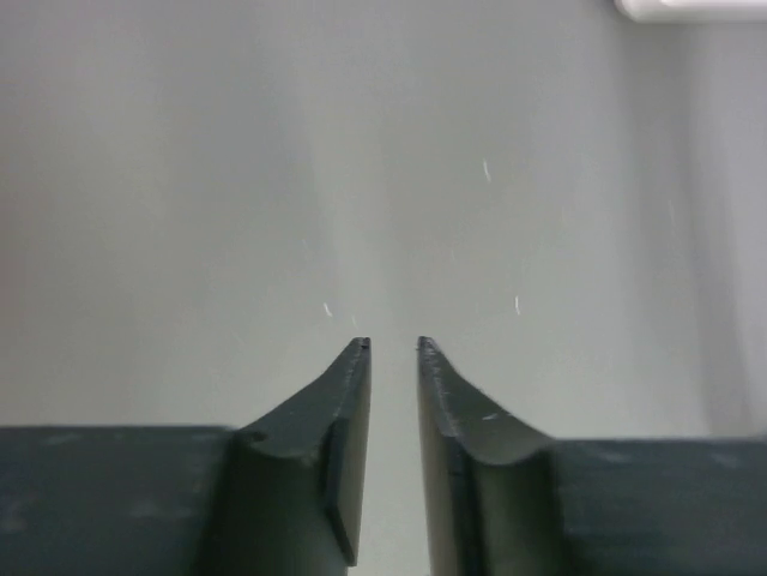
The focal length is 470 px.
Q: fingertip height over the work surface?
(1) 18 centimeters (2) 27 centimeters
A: 1
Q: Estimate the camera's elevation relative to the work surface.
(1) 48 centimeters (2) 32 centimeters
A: 2
